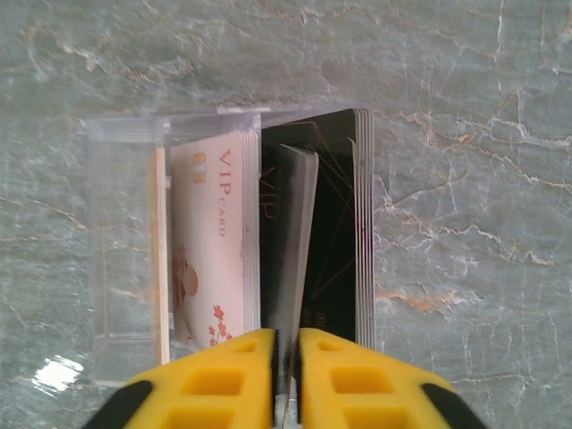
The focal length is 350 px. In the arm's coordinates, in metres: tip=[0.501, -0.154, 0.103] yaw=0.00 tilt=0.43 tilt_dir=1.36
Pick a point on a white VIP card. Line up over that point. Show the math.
White VIP card: at (207, 189)
Where the gripper would land: (286, 345)
Gap right in the picture ≈ -0.025 m
Gap up in the picture ≈ 0.044 m
Picture right, in the arm's axes = (cos(yaw), sin(yaw)) = (cos(0.00), sin(0.00)) = (1.000, 0.000)
Picture up, in the arm's axes = (-sin(yaw), cos(yaw)) = (0.000, 1.000)
Move = gap right · picture right + gap up · picture up = -0.025 · (1.000, 0.000) + 0.044 · (0.000, 1.000) = (-0.025, 0.044) m
Target = tip + move = (0.501, -0.154) + (-0.025, 0.044) = (0.476, -0.110) m
Distance to move = √((-0.025)² + 0.044²) = 0.051 m
Lined up already (within 0.02 m)? 0.051 ≥ 0.02, so no
